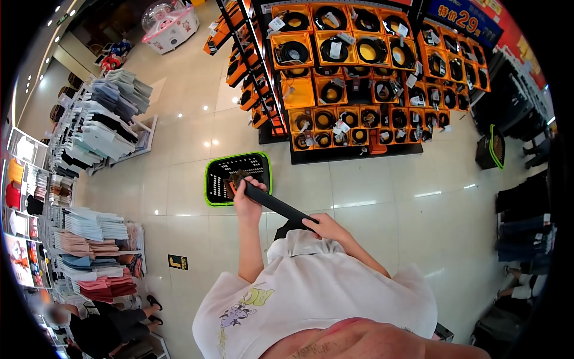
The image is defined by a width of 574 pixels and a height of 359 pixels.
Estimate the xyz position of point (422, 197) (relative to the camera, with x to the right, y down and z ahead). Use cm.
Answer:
(137.2, 17.8, 142.0)

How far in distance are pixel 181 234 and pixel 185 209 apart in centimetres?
28.5

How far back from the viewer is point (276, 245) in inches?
27.20

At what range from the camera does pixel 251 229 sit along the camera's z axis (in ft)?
1.560

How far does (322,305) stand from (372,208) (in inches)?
56.44

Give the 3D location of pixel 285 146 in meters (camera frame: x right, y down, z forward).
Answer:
(0.031, -0.324, 1.791)

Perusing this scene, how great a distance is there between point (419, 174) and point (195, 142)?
2.482m

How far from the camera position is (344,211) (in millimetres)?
1543

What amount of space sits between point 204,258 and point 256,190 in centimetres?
158.6

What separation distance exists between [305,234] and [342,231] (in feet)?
0.698

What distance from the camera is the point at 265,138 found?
177.8 cm

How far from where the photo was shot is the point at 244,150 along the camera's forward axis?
1.802 metres

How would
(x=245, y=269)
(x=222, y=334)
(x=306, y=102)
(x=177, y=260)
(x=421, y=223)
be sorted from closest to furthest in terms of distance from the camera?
(x=222, y=334)
(x=245, y=269)
(x=306, y=102)
(x=421, y=223)
(x=177, y=260)

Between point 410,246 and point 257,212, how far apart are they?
5.528 ft

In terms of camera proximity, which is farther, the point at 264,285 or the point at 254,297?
the point at 264,285

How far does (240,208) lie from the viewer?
47.2 cm

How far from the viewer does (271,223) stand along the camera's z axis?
167.1 centimetres

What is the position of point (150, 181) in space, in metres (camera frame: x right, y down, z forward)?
(-1.700, 0.022, 1.924)

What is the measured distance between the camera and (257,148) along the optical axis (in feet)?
5.900

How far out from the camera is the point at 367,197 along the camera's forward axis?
1510 mm

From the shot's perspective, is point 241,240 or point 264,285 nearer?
point 264,285

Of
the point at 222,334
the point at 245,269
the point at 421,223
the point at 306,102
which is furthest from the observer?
the point at 421,223

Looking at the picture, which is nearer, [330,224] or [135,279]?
[330,224]
